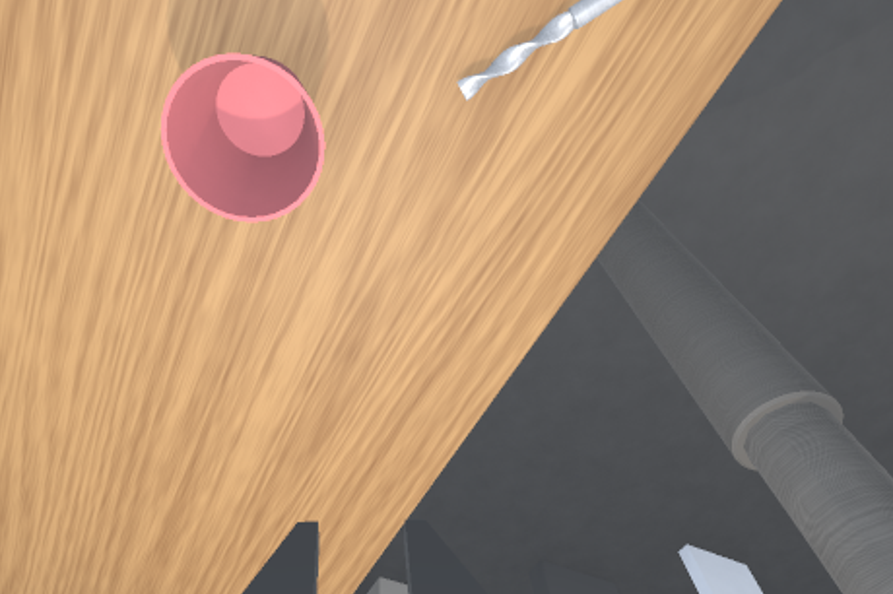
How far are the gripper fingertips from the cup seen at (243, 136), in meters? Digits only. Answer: 0.355
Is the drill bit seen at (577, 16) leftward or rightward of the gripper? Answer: right
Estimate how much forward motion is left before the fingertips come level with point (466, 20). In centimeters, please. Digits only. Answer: 35.0
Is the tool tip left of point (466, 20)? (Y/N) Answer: Y
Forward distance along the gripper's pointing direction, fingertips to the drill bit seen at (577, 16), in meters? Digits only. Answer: 0.337
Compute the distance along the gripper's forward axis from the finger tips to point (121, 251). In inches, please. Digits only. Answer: 13.9
